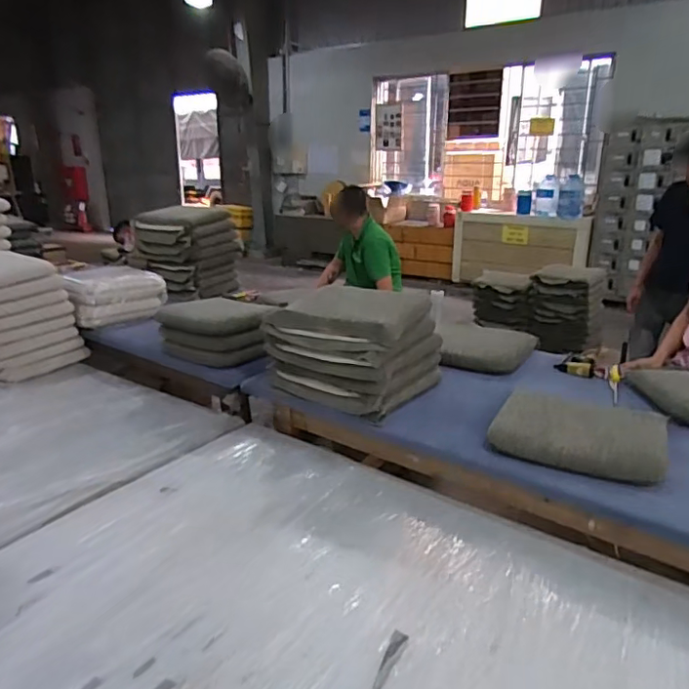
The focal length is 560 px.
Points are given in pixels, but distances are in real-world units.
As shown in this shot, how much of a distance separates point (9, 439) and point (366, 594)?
130.2 centimetres

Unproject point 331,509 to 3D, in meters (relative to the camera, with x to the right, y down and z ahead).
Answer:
(-0.036, 0.450, 1.520)

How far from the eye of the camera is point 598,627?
1149 millimetres

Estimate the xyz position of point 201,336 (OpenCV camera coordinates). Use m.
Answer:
(-0.551, -0.032, 2.155)

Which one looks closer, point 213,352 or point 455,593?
point 455,593

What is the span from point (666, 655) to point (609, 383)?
106.1 cm

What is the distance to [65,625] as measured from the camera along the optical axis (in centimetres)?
116.2

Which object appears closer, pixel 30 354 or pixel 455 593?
pixel 455 593

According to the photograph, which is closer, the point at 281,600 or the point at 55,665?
the point at 55,665

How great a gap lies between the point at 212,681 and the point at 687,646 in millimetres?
929

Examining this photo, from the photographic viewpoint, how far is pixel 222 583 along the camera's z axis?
50.58 inches

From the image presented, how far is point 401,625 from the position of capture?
114.4cm

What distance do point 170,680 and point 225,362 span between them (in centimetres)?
124.8

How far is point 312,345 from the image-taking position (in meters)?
1.784

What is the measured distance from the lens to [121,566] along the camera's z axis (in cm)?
132.2

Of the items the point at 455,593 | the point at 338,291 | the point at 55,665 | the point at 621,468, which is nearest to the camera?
the point at 55,665

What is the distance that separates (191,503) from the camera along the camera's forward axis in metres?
1.567

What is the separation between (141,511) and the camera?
1.528m

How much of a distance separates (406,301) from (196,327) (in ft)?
2.695

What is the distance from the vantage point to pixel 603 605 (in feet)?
3.929

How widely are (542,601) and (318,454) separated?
0.839m

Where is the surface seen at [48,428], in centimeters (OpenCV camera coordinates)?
(-99.9, 28.5, 188.4)

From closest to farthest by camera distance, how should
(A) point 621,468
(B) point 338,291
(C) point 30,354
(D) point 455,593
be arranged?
(D) point 455,593
(A) point 621,468
(B) point 338,291
(C) point 30,354
